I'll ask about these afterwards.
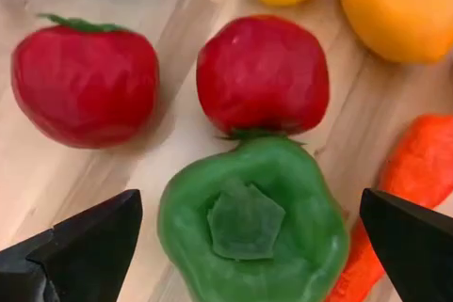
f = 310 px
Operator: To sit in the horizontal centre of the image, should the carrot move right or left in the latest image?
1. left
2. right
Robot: 1.
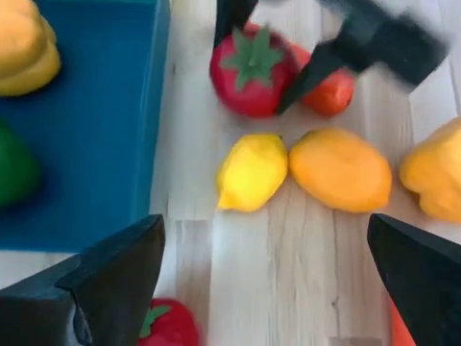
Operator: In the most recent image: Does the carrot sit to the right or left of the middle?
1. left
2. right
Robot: 2.
